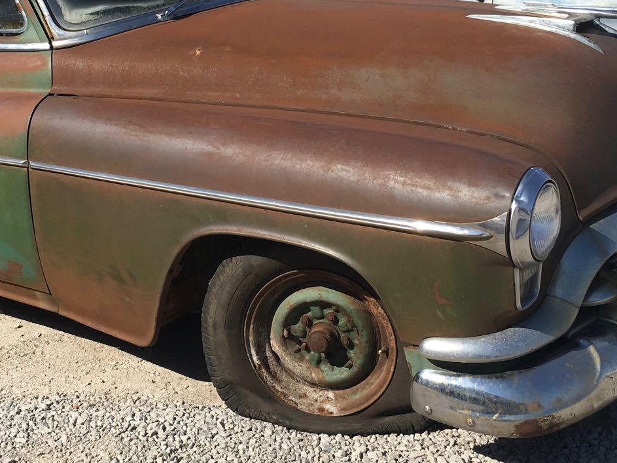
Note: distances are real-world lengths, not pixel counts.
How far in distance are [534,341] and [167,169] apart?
117cm

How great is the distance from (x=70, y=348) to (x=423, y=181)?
181 centimetres

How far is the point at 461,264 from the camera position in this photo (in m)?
2.83

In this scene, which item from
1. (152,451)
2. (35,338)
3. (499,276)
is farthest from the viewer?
(35,338)

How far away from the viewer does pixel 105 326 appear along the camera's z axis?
140 inches

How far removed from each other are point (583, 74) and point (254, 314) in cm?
127

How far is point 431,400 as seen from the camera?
9.70 feet

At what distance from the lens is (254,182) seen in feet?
10.0

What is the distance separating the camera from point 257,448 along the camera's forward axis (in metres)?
3.36

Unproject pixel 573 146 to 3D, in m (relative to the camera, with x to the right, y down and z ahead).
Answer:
(0.76, -0.25, 3.12)

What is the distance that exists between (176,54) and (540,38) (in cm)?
121

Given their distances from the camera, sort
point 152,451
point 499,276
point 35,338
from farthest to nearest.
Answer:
point 35,338 → point 152,451 → point 499,276

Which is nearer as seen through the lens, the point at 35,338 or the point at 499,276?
the point at 499,276

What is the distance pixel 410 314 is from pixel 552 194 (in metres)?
0.50

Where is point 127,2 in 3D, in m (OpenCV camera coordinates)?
(-0.68, -0.87, 3.88)

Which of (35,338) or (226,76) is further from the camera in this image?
(35,338)

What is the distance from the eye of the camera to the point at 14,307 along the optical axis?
441 cm

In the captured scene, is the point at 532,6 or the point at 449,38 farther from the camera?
the point at 532,6

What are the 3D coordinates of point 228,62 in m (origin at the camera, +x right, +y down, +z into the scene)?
(-0.26, -0.56, 3.44)

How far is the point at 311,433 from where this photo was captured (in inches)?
134

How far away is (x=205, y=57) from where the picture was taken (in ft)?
11.4

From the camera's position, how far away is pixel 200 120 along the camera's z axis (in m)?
3.24

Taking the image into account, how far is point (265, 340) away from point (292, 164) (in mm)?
662
